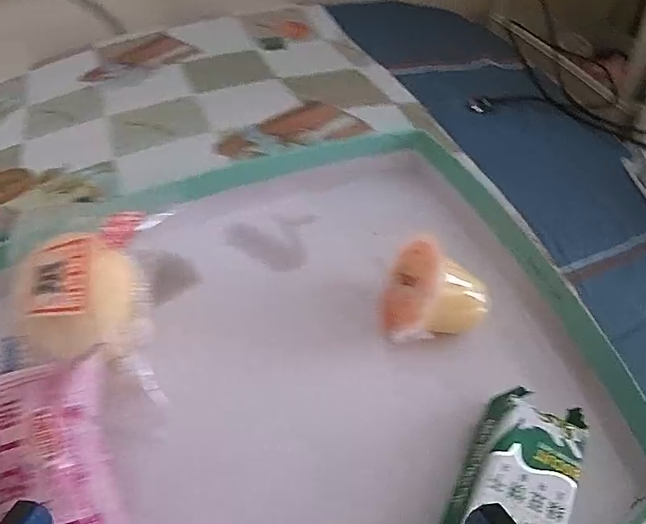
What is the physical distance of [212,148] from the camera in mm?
304

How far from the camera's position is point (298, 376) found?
20.3 cm

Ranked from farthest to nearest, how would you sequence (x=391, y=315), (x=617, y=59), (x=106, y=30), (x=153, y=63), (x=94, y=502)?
(x=617, y=59), (x=106, y=30), (x=153, y=63), (x=391, y=315), (x=94, y=502)

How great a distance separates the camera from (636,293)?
10.37 inches

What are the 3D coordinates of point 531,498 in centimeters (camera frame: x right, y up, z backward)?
(7.8, -8.0, -15.1)

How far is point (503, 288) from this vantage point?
0.245m

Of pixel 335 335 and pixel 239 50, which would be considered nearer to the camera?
pixel 335 335

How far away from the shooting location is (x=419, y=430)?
19.2cm

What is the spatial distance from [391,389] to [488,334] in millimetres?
59

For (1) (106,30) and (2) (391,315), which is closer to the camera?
(2) (391,315)

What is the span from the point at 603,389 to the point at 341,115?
24.0cm

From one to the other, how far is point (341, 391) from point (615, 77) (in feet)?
1.576

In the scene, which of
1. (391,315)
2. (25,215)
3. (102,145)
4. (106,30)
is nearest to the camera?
(391,315)

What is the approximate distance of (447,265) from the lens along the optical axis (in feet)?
0.658

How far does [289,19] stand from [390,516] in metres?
0.435

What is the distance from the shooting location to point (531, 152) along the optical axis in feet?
1.120

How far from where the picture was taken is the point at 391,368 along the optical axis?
210mm

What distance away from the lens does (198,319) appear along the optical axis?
0.713 ft

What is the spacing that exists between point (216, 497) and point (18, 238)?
152 mm

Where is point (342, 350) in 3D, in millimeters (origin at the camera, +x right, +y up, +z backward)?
(9, -38, -214)

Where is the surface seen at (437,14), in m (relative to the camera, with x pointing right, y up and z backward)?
(0.141, 0.298, -0.522)

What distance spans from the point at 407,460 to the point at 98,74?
0.385 m

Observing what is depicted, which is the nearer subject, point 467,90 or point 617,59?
point 467,90
